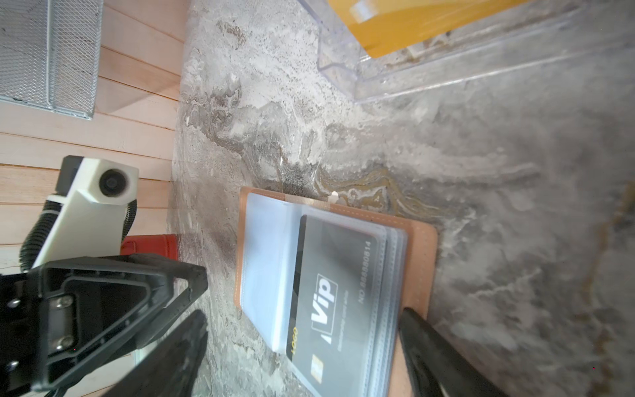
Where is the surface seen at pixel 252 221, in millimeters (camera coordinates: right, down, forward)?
(-41, 20, 185)

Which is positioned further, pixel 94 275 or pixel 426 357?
pixel 94 275

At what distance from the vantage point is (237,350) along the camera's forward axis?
21.8cm

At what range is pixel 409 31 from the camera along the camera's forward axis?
96 millimetres

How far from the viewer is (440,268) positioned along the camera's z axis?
91 millimetres

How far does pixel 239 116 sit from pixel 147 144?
407 millimetres

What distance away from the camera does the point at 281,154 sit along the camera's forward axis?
0.182m

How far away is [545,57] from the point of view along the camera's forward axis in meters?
0.072

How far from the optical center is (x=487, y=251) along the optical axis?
80 mm

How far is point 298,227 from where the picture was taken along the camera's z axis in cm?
14.0

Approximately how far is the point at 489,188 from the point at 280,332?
13.8cm

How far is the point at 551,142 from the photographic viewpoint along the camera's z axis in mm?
70

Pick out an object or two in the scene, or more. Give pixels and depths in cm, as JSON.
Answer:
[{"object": "black Vip card", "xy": [330, 302], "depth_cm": 11.7}]

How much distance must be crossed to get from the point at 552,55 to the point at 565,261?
61mm

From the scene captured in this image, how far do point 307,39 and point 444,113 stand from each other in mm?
118

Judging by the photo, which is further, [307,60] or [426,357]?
[307,60]

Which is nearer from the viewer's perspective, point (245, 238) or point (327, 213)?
point (327, 213)

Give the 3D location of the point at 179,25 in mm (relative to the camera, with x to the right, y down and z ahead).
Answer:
(-287, -373, 520)
